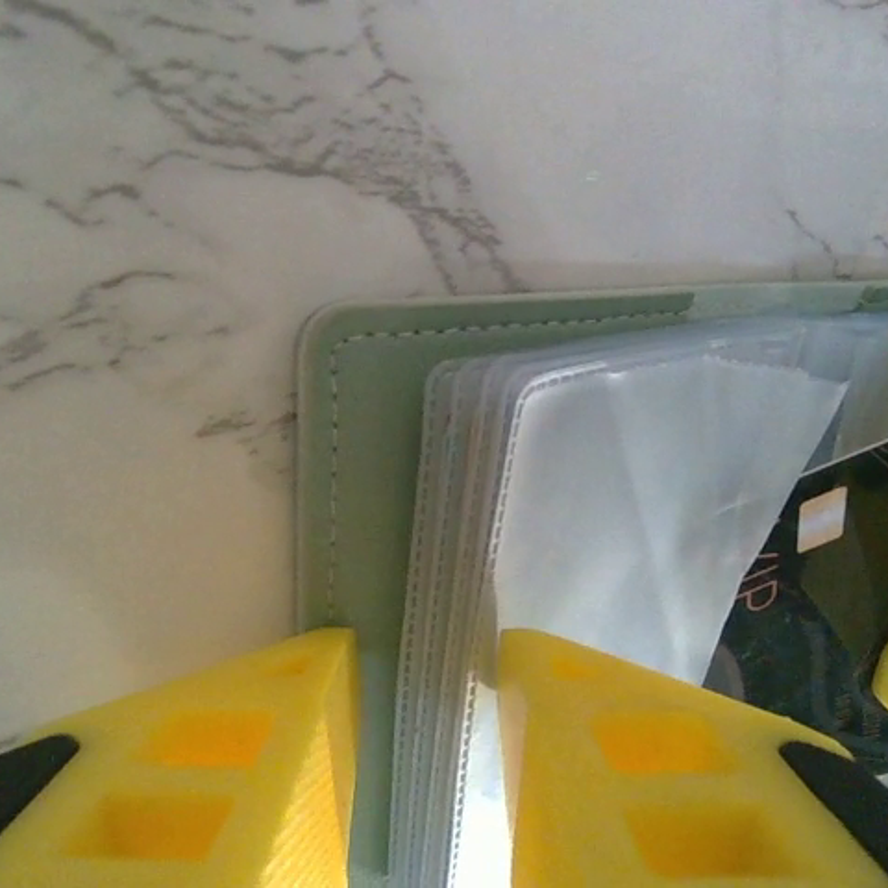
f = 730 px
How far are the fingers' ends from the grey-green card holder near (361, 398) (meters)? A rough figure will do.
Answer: 0.04
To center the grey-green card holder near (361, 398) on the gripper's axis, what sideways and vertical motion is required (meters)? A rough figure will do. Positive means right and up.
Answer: (-0.01, 0.04)
